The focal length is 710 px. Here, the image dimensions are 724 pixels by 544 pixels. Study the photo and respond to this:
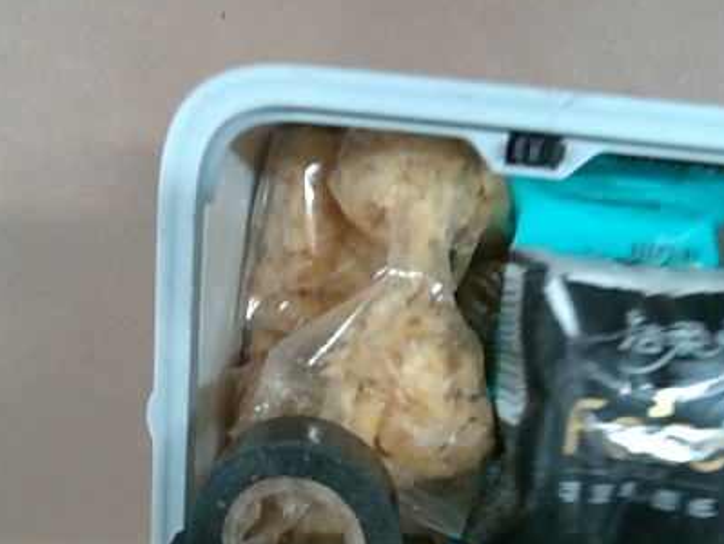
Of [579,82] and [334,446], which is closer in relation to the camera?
[334,446]

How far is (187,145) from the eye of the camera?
13.8 cm

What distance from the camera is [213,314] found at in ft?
0.512

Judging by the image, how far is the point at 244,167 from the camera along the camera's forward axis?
170 millimetres

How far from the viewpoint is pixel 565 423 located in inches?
6.32

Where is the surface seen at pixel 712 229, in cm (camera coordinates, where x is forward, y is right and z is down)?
(17.2, 8.4, -1.0)

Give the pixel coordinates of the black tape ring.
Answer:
[296, 448]

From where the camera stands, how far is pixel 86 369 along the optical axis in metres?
0.267

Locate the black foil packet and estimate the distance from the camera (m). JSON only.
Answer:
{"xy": [641, 441], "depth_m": 0.158}

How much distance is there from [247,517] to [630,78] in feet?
0.659

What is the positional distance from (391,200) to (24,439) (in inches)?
7.47

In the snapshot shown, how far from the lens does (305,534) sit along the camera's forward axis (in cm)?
15.2

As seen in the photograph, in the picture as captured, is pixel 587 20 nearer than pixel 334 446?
No

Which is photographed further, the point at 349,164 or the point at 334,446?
the point at 349,164

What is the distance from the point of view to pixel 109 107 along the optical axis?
0.837 feet

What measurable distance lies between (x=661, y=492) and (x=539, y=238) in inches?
2.60

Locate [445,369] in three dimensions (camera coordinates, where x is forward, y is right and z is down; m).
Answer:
(0.175, 0.021, 0.024)

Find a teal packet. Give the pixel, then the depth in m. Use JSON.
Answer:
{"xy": [614, 213], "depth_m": 0.173}

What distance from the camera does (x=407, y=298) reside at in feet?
0.573

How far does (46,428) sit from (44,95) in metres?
0.126
